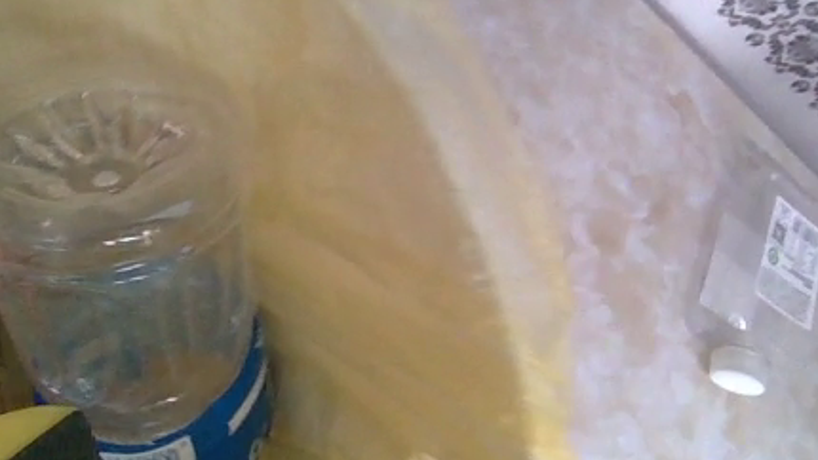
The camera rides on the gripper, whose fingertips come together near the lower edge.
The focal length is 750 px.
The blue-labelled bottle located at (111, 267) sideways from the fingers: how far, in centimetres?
7.5 left

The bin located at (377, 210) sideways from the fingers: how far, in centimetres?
1.9 left

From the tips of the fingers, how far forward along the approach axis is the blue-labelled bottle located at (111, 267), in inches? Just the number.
2.5

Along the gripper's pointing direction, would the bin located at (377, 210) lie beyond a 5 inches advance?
nope

